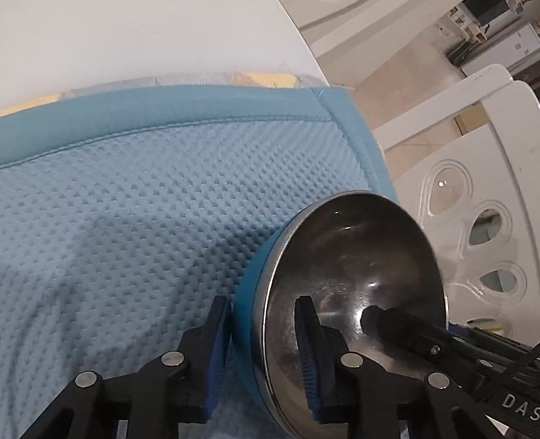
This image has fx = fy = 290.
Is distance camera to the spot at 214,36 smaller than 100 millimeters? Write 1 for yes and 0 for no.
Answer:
0
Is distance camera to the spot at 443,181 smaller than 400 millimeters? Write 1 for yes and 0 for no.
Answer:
1
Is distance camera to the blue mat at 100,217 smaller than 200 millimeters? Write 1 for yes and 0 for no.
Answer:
1
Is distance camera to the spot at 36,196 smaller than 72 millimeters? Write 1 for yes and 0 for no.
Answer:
0
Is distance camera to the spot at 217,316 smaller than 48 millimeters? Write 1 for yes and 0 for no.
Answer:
0
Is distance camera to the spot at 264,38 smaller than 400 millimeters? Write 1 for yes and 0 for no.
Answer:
1
